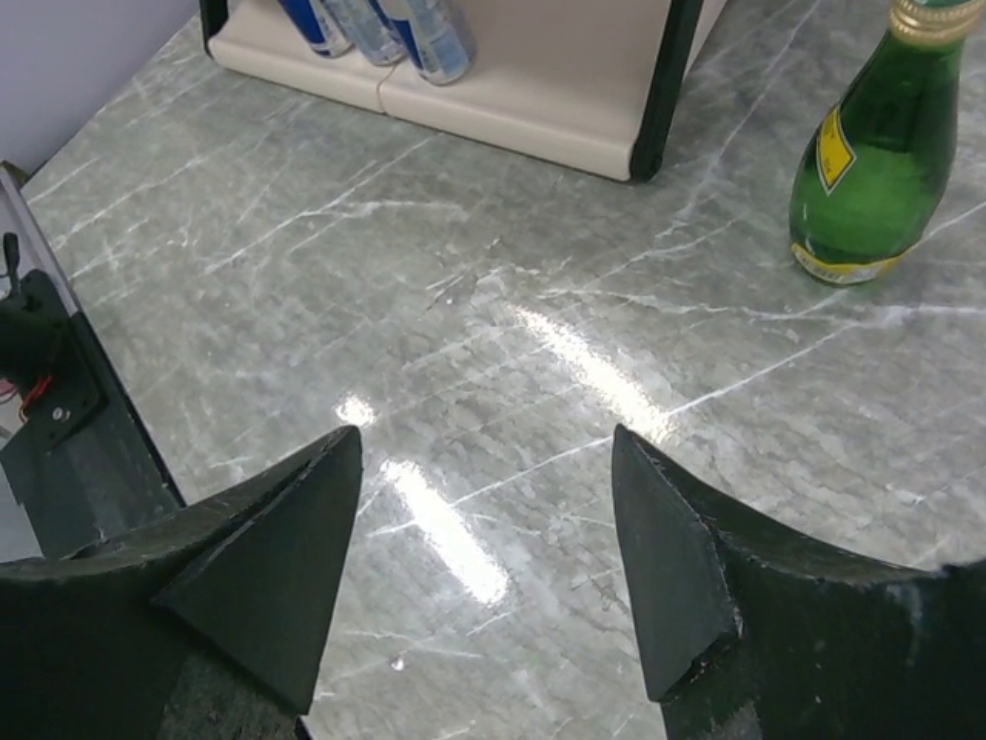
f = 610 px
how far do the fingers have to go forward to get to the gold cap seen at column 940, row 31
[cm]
14.3 cm
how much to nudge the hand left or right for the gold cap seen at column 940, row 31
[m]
0.156 m right
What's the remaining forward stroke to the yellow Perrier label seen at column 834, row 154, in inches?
6.7 in
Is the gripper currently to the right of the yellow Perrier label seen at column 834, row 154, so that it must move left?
No
